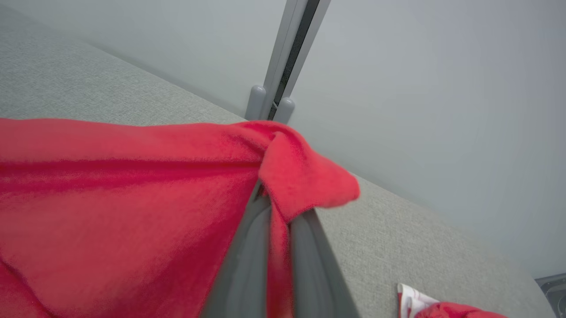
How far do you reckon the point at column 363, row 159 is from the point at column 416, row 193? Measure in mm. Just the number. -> 179
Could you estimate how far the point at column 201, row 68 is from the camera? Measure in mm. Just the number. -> 544
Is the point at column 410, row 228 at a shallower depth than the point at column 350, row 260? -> no
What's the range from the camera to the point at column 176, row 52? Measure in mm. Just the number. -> 535
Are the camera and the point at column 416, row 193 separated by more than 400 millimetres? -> yes
